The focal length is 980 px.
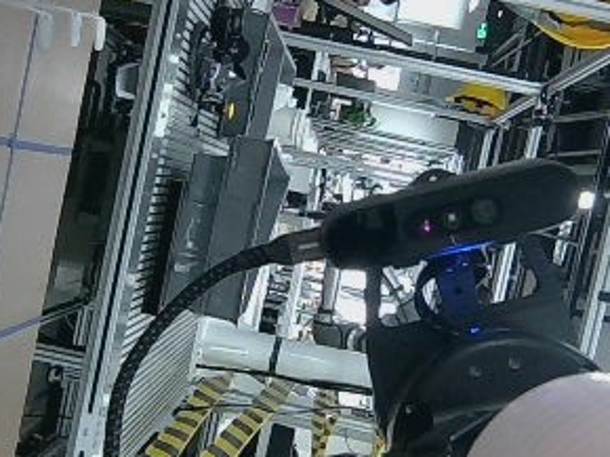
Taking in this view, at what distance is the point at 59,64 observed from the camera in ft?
4.041

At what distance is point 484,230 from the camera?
323mm

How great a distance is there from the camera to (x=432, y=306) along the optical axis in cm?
32.9

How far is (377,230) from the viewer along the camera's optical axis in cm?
32.6

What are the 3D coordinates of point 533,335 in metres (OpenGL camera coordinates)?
(0.071, -0.033, -0.301)

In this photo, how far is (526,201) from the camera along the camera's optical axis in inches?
12.71

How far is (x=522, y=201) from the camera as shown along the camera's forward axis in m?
0.323

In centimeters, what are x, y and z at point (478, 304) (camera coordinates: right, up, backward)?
(5.7, -2.5, -31.8)

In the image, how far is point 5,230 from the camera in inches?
46.01

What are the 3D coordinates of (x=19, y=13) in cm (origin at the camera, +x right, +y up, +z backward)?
(-31.0, 23.3, -106.9)

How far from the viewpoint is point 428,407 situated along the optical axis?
0.297 meters

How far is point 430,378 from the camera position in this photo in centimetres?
29.8
